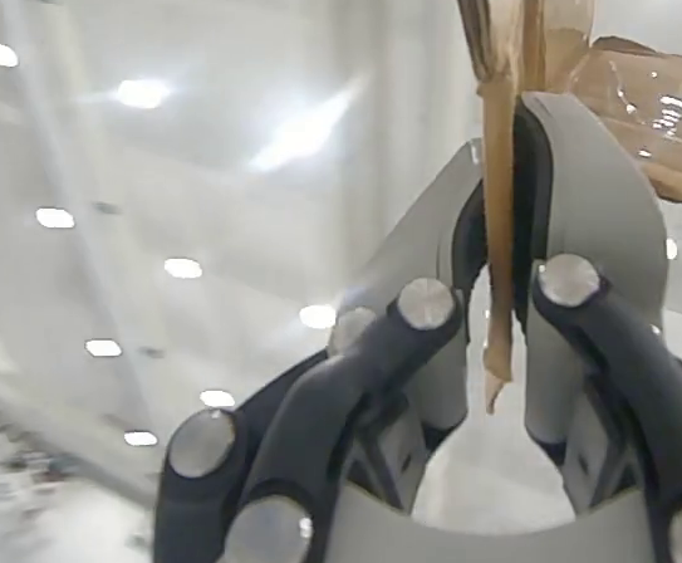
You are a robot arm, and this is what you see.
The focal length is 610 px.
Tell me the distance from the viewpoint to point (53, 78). 4.313 m
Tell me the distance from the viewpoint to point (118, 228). 5.148 m
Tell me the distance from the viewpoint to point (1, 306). 6.467 m
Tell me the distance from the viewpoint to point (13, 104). 4.517 m
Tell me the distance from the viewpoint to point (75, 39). 4.084 m
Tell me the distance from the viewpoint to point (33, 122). 4.529 m
